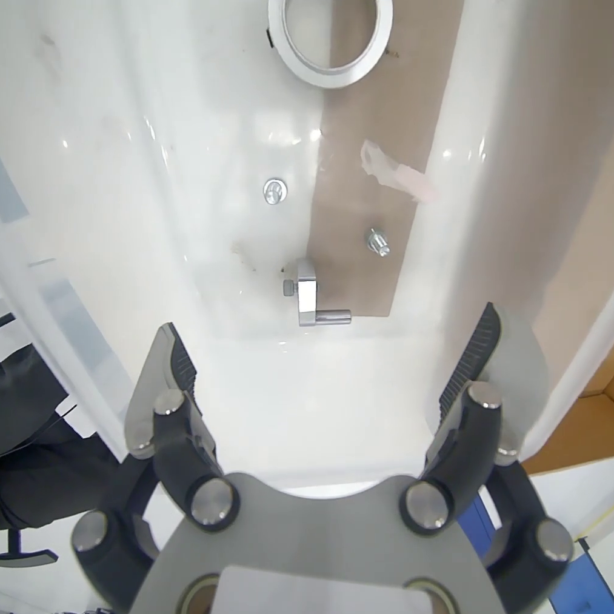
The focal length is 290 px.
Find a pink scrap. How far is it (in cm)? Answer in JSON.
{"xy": [396, 173], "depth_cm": 15.9}
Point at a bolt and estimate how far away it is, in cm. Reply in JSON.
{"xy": [377, 240], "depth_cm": 16.7}
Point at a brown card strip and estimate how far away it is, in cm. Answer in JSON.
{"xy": [356, 200], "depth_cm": 16.5}
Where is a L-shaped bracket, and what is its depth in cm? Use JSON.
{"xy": [308, 299], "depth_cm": 16.7}
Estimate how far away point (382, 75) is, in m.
0.133
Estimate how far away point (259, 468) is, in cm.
31.0
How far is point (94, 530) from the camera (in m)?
0.062
